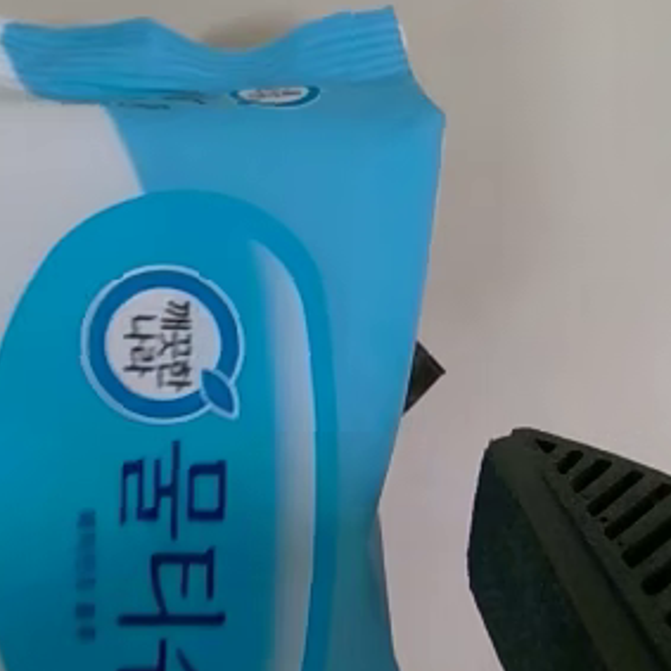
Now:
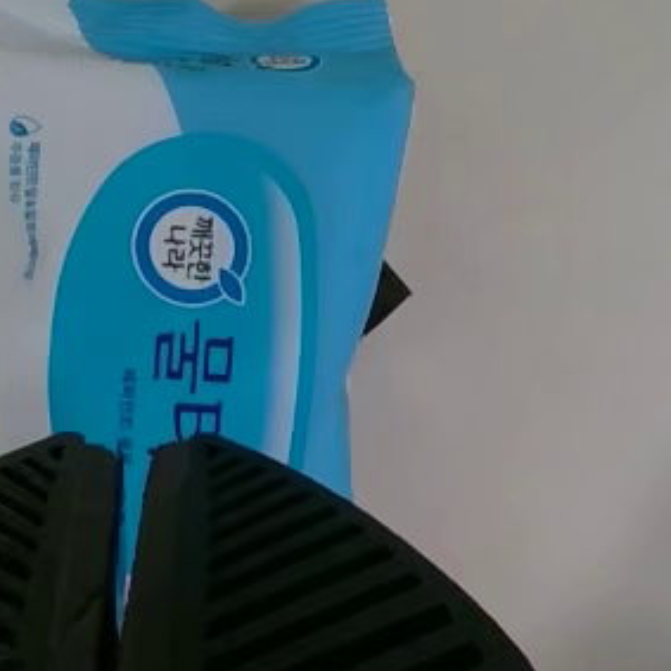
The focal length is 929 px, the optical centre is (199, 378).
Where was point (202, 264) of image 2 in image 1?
[178, 365]
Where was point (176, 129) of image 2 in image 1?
[136, 187]
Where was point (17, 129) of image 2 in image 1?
out of view
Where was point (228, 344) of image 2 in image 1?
[219, 470]
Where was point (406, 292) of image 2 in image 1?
[439, 371]
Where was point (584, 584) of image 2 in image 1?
out of view
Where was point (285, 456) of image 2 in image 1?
[304, 617]
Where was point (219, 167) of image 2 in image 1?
[194, 234]
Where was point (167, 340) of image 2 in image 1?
[135, 469]
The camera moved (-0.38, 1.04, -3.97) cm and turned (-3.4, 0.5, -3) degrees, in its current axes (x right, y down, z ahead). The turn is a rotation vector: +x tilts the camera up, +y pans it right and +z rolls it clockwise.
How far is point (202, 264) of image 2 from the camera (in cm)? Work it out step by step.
Match in image 1: (178, 365)
Lens distortion: small
Corrected for the turn = (178, 365) rotated by (3.4, -0.5, 3) degrees = (172, 308)
Parallax in y = 308 − 264 = 44 px
Pixels from centre = 308 − 378 = -70 px
Depth = (focal length × move down − pixels from centre × move ahead) / parallax = (929 × 1.04 − (-70) × (-3.97)) / 44 = (966.16 − 277.9) / 44 = 688.26 / 44 = 15.6 cm
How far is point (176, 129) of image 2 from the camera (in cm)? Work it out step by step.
Match in image 1: (136, 187)
Lens distortion: small
Corrected for the turn = (136, 187) rotated by (3.4, -0.5, 3) degrees = (139, 125)
Parallax in x = 139 − 176 = -37 px
Pixels from centre = 139 − 199 = -60 px
Depth = (focal length × move right − pixels from centre × move ahead) / parallax = (929 × (-0.38) − (-60) × (-3.97)) / (-37) = (-353.02 − 238.2) / (-37) = -591.22 / (-37) = 16.0 cm
